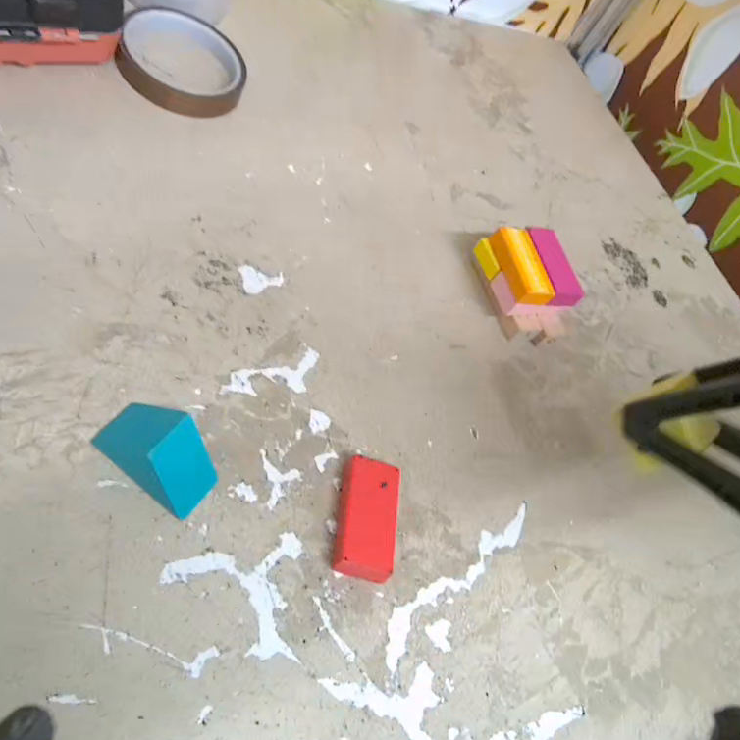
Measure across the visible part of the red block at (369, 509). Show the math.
True size ≈ 6.1 cm
Edges: (361, 578), (376, 460)
Size in pixels = √((376 − 361)² + (578 − 460)²) = 119 px
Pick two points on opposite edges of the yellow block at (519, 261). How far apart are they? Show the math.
True size ≈ 6.1 cm
Edges: (504, 227), (538, 304)
Size in pixels = √((538 − 504)² + (304 − 227)²) = 84 px
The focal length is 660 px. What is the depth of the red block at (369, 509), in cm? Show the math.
Distance from the camera = focal length × true size ÷ size in pixels = 660 × 6.1 ÷ 119 = 33.8 cm
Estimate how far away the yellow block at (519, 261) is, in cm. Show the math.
Distance from the camera = focal length × true size ÷ size in pixels = 660 × 6.1 ÷ 84 = 47.9 cm
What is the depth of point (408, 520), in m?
0.38
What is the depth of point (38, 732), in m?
0.09
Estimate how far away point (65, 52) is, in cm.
42.1
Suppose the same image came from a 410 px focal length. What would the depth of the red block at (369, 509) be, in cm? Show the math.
Distance from the camera = focal length × true size ÷ size in pixels = 410 × 6.1 ÷ 119 = 21.0 cm
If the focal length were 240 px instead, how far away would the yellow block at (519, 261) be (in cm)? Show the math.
Distance from the camera = focal length × true size ÷ size in pixels = 240 × 6.1 ÷ 84 = 17.4 cm
